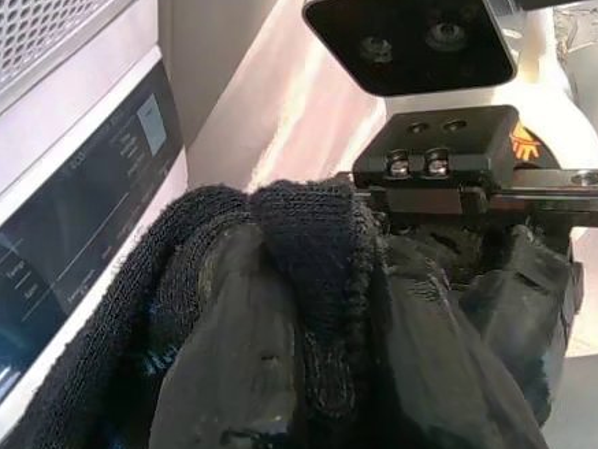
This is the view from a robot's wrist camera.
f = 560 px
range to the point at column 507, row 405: 6.3 centimeters.
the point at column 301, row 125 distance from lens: 42.7 centimeters.
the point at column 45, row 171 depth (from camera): 27.7 centimeters.
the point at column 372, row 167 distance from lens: 13.9 centimeters.
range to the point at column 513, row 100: 13.6 centimeters.
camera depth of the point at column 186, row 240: 10.2 centimeters.
